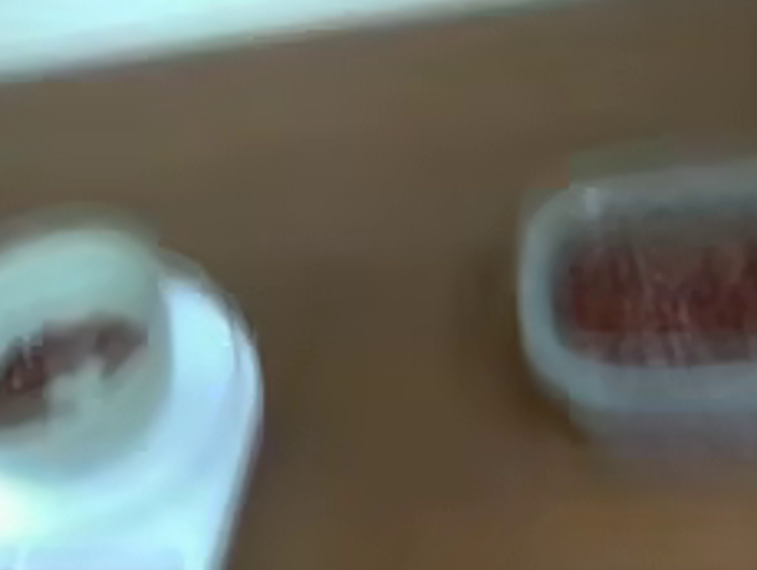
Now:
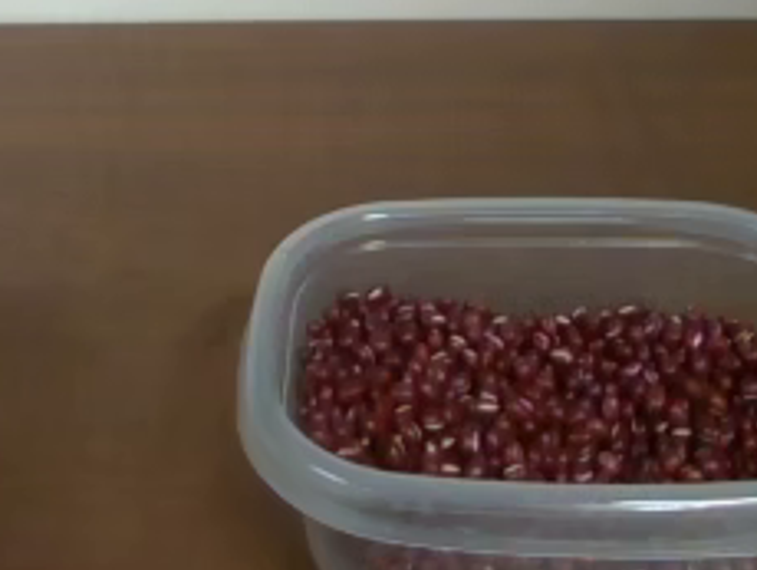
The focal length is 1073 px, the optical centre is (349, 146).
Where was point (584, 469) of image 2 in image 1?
[751, 351]
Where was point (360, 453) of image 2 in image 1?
[603, 352]
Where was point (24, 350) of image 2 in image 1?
[356, 294]
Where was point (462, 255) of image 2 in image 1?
[656, 211]
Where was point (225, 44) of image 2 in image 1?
[448, 21]
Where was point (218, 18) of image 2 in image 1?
out of view
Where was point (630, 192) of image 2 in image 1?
out of view
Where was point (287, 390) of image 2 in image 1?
[551, 320]
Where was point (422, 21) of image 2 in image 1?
out of view
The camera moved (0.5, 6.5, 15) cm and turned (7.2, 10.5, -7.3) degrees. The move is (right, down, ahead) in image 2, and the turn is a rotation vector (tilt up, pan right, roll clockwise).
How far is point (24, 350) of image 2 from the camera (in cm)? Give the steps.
Same point in image 1: (356, 294)
Lens distortion: small
Corrected for the turn = (356, 294) rotated by (-7.2, -10.5, 7.3) degrees = (126, 425)
Parallax in x = 126 − 24 = 102 px
Pixels from centre = 126 − 349 = -223 px
Depth = (focal length × move right − pixels from centre × move ahead) ÷ parallax = (1073 × 0.5 − (-223) × 15) ÷ 102 = (536.5 − (-3345)) ÷ 102 = 3881.5 ÷ 102 = 38.1 cm
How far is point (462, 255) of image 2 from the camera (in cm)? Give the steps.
Same point in image 1: (656, 211)
Lens distortion: small
Corrected for the turn = (656, 211) rotated by (-7.2, -10.5, 7.3) degrees = (436, 369)
Parallax in y = 369 − 255 = 114 px
Pixels from centre = 369 − 146 = 223 px
Depth = (focal length × move down − pixels from centre × move ahead) ÷ parallax = (1073 × 6.5 − 223 × 15) ÷ 114 = (6974.5 − 3345) ÷ 114 = 3629.5 ÷ 114 = 31.8 cm
